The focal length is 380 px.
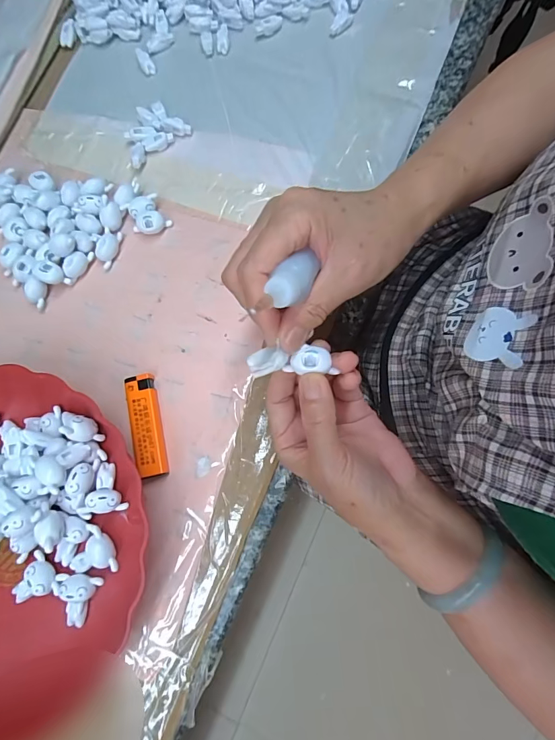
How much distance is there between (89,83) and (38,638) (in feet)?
1.642

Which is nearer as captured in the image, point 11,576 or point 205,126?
point 11,576

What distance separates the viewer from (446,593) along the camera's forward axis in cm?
24.1

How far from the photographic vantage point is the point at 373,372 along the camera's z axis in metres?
0.378

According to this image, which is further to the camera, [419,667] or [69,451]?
[419,667]

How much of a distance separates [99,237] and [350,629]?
1.126 m

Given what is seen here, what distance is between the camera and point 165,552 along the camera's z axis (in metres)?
0.283

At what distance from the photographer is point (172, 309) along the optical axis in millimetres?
322

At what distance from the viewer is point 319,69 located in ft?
1.216

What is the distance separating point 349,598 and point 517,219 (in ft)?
3.575

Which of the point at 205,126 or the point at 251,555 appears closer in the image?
the point at 251,555

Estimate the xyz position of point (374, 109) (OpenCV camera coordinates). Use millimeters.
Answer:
(90, -243, 358)

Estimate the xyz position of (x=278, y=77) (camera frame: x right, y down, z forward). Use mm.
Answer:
(0, -285, 373)

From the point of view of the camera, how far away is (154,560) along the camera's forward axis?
28.2 centimetres

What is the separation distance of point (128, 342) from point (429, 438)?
26.7cm

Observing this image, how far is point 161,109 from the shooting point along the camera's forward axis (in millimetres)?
360

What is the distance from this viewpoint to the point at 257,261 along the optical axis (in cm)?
19.7

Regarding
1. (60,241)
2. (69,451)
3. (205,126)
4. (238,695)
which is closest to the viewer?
(69,451)

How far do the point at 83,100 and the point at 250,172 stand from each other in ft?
0.639

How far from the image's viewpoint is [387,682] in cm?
95.6

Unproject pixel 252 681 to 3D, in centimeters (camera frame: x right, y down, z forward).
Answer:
(-6.4, 77.0, 92.6)

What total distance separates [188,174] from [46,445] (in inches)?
10.33

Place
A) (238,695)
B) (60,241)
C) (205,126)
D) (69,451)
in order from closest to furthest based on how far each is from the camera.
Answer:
(69,451) < (60,241) < (205,126) < (238,695)
